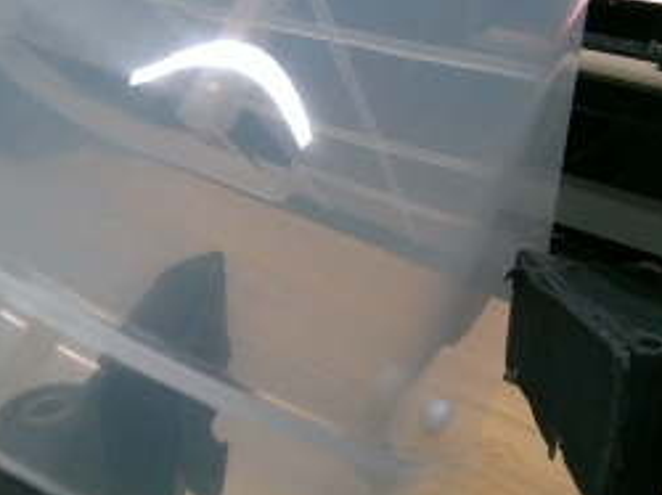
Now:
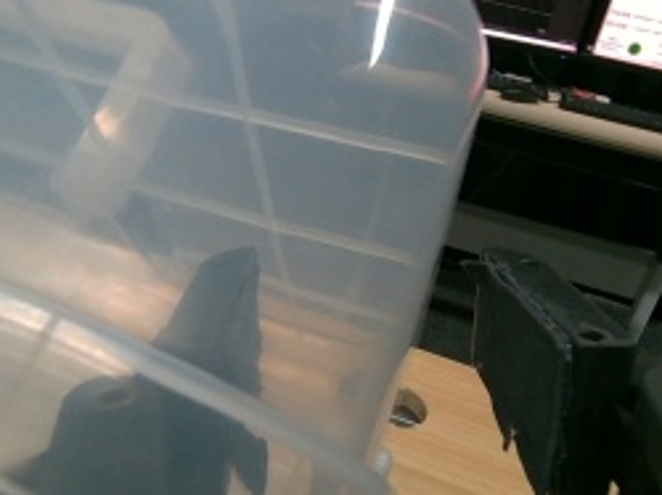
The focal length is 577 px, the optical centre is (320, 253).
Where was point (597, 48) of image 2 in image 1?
out of view
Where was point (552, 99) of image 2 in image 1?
out of view
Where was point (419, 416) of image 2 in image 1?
hidden
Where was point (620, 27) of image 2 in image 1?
out of view
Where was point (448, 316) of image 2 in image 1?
hidden
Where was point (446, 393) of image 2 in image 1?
hidden
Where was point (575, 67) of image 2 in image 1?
out of view
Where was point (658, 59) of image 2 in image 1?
out of view
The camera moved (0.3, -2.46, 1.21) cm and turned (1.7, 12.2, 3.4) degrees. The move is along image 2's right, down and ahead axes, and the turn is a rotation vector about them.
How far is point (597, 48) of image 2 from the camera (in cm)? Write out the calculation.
In image 1: out of view, so can't triangulate
Depth by eye ≈ 141.3 cm
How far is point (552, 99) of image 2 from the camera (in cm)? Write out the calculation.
In image 1: out of view, so can't triangulate
Depth by eye ≈ 139.3 cm
